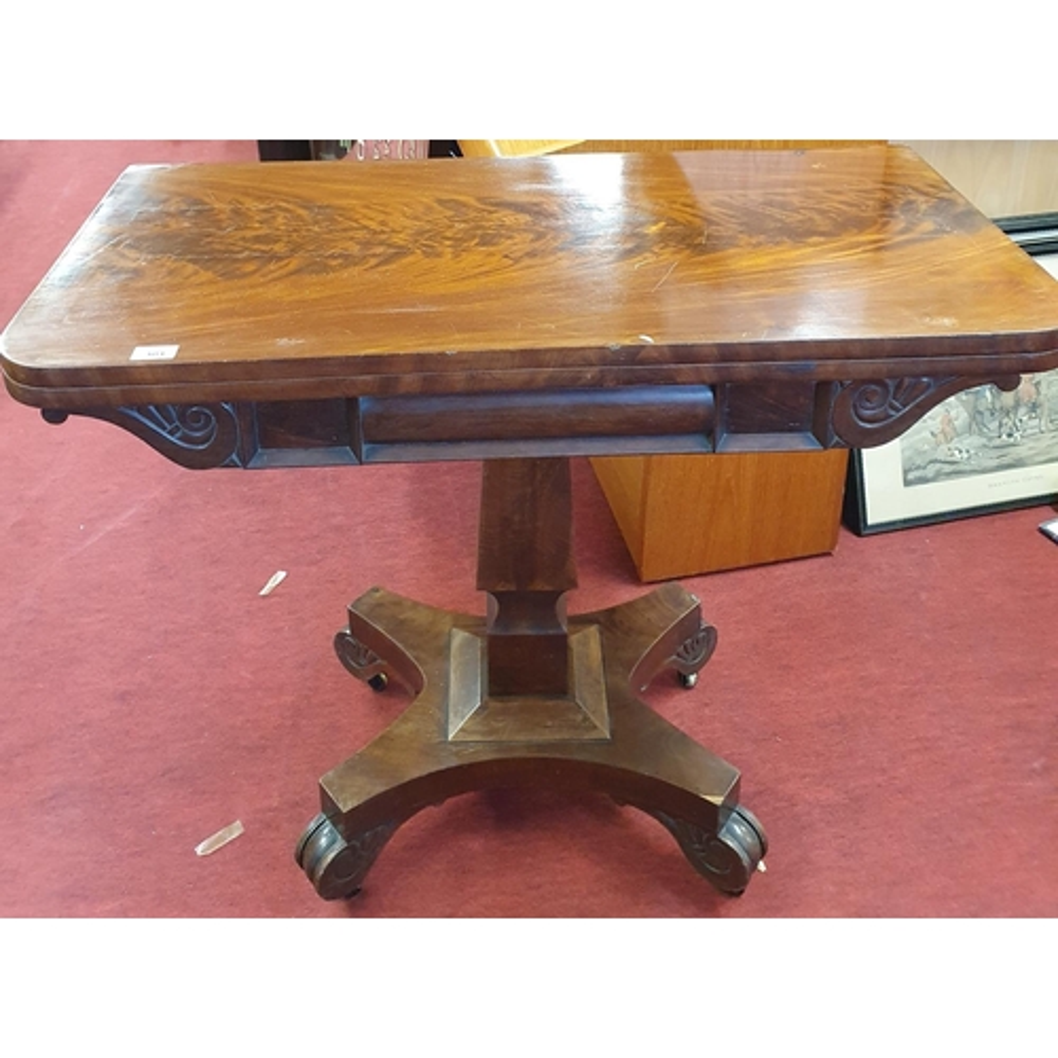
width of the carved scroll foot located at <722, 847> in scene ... 9cm.
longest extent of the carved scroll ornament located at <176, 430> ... 18cm.
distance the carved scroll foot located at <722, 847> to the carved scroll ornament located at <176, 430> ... 74cm.
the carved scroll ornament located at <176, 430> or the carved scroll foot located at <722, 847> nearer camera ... The carved scroll ornament.
